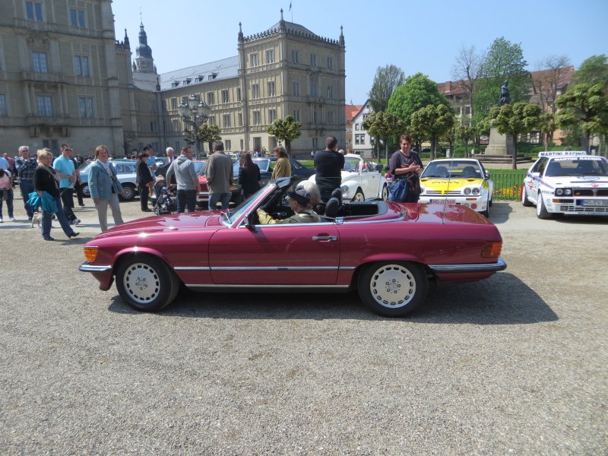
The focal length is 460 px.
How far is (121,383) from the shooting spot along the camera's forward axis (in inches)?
145

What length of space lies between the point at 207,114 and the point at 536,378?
20.3 meters

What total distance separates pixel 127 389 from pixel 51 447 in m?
0.73

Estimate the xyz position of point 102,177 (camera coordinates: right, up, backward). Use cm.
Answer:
(-389, 97, -895)

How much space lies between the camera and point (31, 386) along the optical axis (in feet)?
12.1

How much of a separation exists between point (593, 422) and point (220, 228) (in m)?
3.68

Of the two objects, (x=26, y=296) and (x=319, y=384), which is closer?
(x=319, y=384)

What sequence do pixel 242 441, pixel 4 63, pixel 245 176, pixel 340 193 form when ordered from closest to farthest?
pixel 242 441, pixel 340 193, pixel 245 176, pixel 4 63

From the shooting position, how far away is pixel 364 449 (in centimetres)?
280

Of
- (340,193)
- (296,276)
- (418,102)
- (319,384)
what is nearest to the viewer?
(319,384)

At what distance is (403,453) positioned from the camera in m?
2.76

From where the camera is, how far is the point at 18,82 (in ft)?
153

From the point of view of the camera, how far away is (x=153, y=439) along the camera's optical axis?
2.96 m

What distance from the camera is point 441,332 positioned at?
452 centimetres

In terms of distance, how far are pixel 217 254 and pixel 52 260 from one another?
15.0 feet

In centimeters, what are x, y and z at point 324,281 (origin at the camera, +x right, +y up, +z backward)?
(22, -56, -489)

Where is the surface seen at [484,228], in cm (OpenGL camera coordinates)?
(186, 0, -479)

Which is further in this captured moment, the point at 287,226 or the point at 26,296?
the point at 26,296

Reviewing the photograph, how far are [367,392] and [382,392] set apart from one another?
11 centimetres

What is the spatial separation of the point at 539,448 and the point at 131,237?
423 centimetres

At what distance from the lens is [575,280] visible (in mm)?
6117

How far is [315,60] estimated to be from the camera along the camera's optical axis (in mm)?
73812
